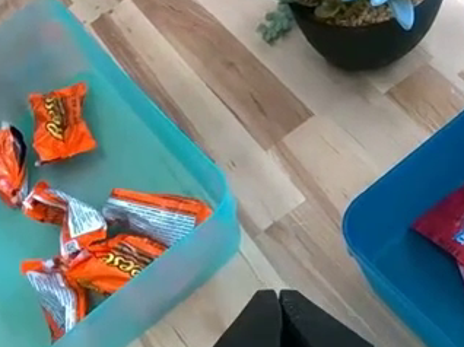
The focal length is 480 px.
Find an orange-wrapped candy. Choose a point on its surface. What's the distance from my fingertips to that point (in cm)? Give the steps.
Where the fingertips would meet: at (284, 310), depth ≈ 10.9 cm
Orange-wrapped candy: at (64, 140), depth ≈ 35.8 cm
Ahead = object depth - fingertip depth = 35.8 - 10.9 = 24.9 cm
Right of the fingertips ≈ -14.2 cm
Down from the fingertips ≈ -8.6 cm
Total distance = √(ahead² + right² + down²) = √(24.9² + (-14.2)² + (-8.6)²) = 29.9 cm
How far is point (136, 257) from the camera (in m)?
0.296
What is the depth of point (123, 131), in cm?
37.0
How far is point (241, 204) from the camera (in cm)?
31.8
